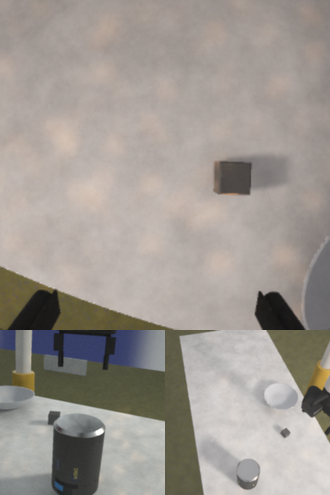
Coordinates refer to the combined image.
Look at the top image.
depth at point (125, 160): 0.257 meters.
viewer distance to the block seen at (232, 178): 0.231 meters.
est. distance the block seen at (232, 178) to point (33, 250): 0.198 meters.
depth of point (152, 263): 0.258 meters.
true distance point (304, 245) to point (152, 263): 0.151 meters.
depth to point (82, 315): 0.889 meters.
point (33, 250) z-depth: 0.257 meters.
point (304, 245) depth: 0.259 meters.
